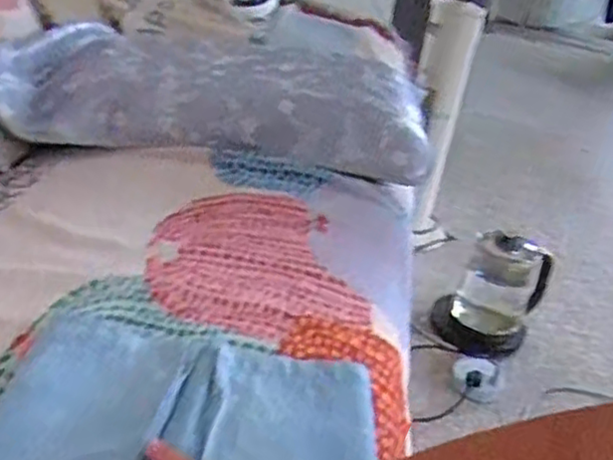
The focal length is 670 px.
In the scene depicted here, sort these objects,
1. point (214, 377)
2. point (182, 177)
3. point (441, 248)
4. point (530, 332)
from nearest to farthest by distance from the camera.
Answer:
point (214, 377)
point (182, 177)
point (530, 332)
point (441, 248)

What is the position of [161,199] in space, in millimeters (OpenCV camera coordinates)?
(-190, -40, 881)

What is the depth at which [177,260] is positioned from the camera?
2.406 feet

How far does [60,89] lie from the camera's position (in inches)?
39.87

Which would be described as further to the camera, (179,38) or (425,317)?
(425,317)

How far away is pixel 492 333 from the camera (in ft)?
4.68

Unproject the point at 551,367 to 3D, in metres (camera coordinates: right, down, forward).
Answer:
(0.512, 0.288, 1.391)

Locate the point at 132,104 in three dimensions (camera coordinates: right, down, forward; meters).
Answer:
(-0.254, -0.184, 0.983)

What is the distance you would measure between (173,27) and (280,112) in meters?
0.45

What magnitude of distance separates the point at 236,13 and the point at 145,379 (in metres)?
1.00

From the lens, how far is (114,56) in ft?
3.46

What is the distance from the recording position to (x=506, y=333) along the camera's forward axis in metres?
1.43

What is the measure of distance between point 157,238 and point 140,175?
17.1 centimetres

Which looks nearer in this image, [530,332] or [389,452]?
[389,452]

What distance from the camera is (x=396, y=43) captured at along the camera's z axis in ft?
4.37

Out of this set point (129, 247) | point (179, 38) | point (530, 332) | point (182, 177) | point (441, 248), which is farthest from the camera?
point (441, 248)

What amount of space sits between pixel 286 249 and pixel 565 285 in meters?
1.09

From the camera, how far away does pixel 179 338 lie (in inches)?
24.12

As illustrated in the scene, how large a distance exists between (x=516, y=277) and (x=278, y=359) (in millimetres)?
896

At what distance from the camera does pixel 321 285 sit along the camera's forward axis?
73.1 centimetres

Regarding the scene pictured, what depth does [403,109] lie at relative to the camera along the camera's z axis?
41.57 inches

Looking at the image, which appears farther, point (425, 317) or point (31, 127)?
point (425, 317)

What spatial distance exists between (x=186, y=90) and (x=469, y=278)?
0.75 metres
